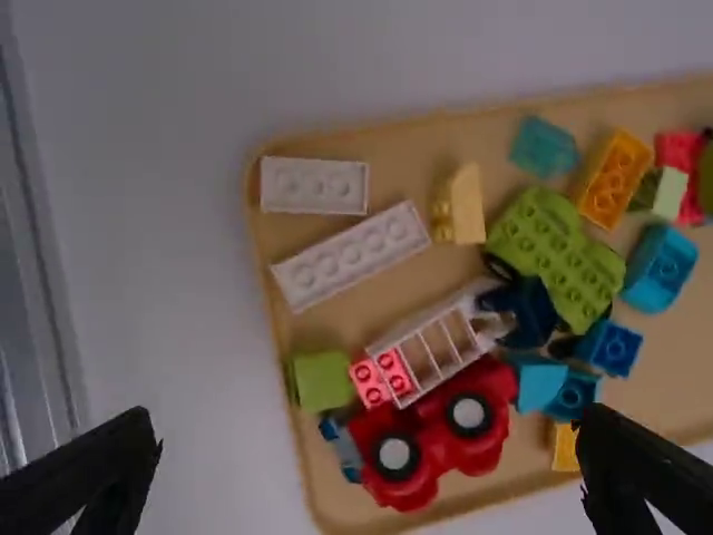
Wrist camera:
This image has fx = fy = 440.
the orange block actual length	67 mm.
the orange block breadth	38 mm.
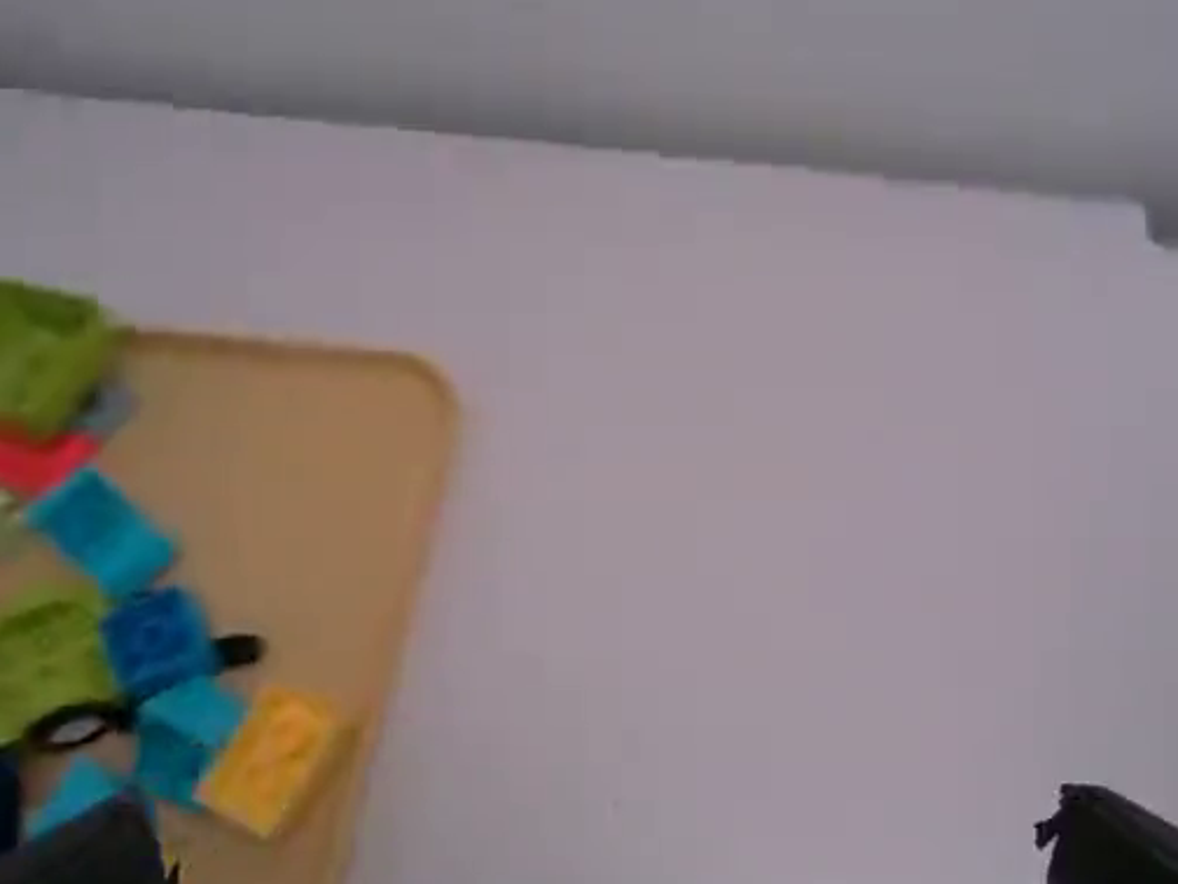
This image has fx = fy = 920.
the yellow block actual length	51 mm.
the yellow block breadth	35 mm.
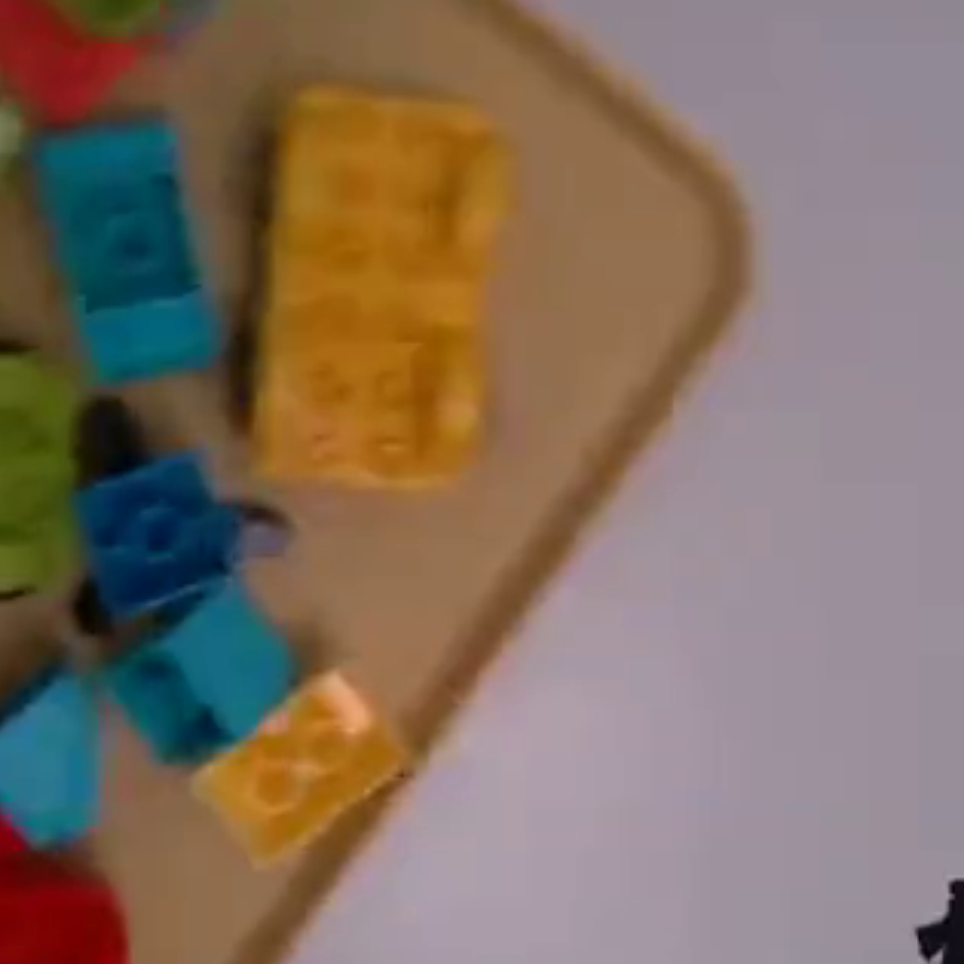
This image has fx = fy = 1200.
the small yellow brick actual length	48 mm.
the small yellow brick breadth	33 mm.
